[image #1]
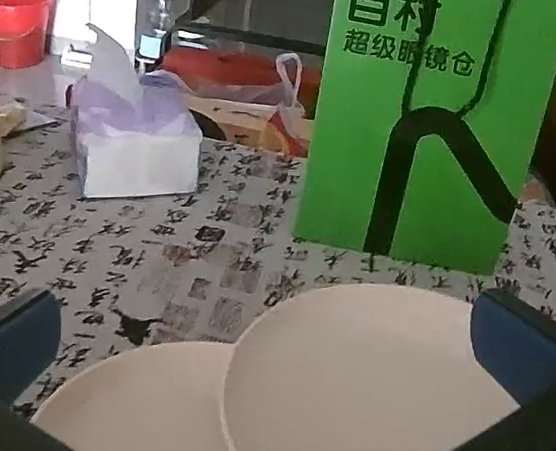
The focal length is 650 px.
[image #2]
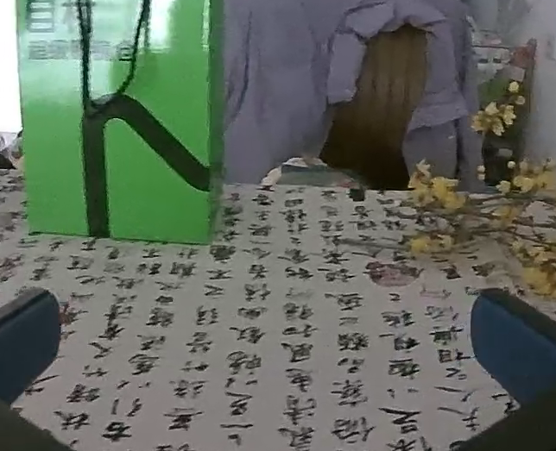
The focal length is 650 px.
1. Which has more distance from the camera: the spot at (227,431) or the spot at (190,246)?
spot at (190,246)
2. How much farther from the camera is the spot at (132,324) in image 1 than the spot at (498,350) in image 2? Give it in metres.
0.310
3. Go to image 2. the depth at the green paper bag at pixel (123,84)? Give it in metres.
0.535
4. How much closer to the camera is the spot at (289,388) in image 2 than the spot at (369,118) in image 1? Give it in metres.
0.073
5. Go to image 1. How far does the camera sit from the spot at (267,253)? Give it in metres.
0.529
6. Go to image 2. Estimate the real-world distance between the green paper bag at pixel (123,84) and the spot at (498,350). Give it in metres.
0.469
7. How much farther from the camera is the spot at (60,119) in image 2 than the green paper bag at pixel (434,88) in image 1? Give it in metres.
0.078
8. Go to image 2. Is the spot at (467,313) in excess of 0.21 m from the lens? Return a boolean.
True
